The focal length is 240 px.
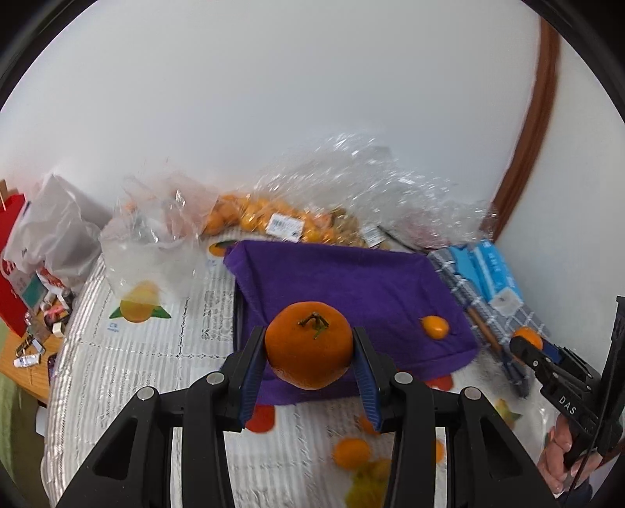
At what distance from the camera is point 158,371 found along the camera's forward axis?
203mm

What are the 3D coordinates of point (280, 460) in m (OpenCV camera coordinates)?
(-0.026, 0.177, 0.172)

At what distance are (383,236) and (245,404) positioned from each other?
1.361 ft

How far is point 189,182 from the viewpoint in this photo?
0.918 ft

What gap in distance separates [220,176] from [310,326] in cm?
40.3

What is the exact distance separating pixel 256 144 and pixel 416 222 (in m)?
0.369

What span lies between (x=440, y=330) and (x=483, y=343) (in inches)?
4.97

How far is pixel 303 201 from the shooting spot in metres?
0.419

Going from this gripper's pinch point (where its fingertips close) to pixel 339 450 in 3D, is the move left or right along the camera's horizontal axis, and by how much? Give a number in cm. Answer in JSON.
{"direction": "right", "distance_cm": 2.9}

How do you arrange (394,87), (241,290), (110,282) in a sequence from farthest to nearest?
(394,87), (241,290), (110,282)

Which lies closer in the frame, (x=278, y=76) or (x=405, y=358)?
(x=405, y=358)

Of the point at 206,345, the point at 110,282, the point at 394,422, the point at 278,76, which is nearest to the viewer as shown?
the point at 394,422

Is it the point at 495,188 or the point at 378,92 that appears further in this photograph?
the point at 495,188

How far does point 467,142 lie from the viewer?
43.2 centimetres

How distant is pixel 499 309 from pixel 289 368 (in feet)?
1.538

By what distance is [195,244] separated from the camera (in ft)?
0.832

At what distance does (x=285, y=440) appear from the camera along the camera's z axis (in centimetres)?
18.8

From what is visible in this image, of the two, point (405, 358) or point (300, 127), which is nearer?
point (405, 358)

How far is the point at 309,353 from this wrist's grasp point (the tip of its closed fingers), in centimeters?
3.2

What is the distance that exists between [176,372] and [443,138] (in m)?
0.646

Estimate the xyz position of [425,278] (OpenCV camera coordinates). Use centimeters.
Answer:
(20.4, 1.3, 38.4)

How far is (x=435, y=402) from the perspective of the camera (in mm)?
64

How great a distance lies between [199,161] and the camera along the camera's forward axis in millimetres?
382

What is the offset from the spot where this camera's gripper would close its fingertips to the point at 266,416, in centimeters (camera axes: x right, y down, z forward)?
(-4.1, 10.8, 7.2)

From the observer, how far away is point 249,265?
30.7 cm

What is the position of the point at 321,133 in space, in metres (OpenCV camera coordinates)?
(0.024, -0.256, 0.394)

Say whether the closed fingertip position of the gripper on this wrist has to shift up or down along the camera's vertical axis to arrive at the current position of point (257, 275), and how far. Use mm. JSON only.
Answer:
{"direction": "up", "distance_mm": 29}
